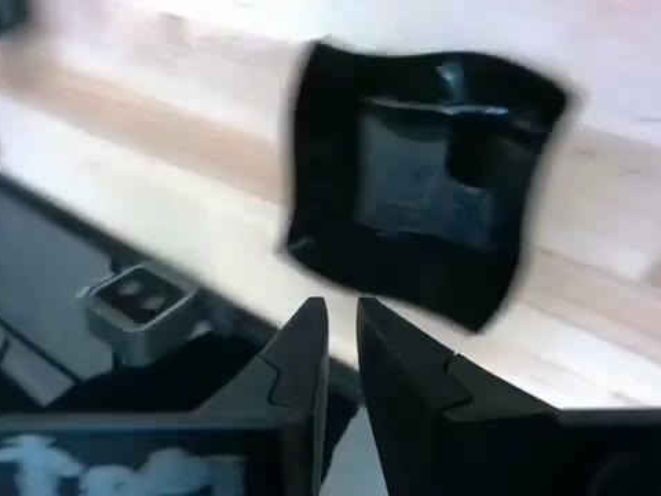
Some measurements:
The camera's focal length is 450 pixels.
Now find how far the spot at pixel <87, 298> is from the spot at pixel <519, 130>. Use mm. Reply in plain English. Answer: Between the spot at pixel <519, 130> and the spot at pixel <87, 298>, the distance is 218 mm.
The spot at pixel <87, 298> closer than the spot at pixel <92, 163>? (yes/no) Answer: yes
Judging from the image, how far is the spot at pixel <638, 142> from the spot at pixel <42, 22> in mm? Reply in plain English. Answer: The 3D distance between the spot at pixel <638, 142> and the spot at pixel <42, 22> comes to 300 mm.
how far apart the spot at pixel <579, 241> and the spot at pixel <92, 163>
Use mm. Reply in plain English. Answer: The segment joining the spot at pixel <579, 241> and the spot at pixel <92, 163> has a length of 266 mm.
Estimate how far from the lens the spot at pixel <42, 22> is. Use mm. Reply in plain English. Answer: The picture puts the spot at pixel <42, 22> at a depth of 248 mm.
